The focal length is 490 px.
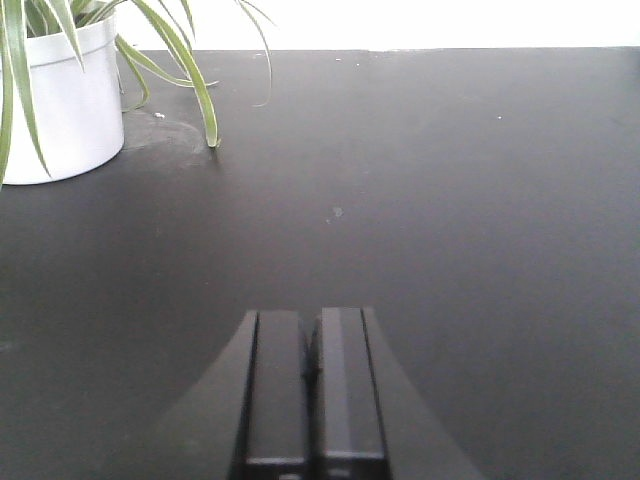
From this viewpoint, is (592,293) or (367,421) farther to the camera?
(592,293)

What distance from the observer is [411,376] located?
271 mm

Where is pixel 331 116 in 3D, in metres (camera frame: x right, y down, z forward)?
(0.026, -0.119, 0.572)

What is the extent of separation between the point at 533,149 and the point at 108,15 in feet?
1.38

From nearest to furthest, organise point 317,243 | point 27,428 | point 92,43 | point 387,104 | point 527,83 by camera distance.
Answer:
point 27,428, point 317,243, point 92,43, point 387,104, point 527,83

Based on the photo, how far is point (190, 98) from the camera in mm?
626

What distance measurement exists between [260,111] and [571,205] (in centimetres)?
34.8

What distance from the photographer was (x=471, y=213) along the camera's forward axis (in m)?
0.40

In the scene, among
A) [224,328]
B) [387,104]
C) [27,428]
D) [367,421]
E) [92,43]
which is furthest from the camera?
[387,104]

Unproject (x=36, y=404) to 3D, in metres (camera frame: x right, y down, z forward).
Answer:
(-0.144, 0.098, 0.261)

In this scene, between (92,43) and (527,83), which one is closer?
(92,43)

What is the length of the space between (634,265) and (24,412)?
39.0 cm

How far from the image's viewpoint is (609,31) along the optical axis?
31.10 inches

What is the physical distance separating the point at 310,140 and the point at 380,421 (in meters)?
0.45

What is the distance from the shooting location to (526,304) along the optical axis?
0.32m

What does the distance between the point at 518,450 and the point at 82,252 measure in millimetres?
310

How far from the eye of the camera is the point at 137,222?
0.40m

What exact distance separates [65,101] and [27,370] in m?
0.24

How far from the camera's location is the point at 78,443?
0.24 meters

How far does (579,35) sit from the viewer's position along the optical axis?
79.5cm

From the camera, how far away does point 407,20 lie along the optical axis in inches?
30.93

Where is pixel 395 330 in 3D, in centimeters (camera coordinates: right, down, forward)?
(5.2, 6.8, 29.9)

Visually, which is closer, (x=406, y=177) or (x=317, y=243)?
(x=317, y=243)
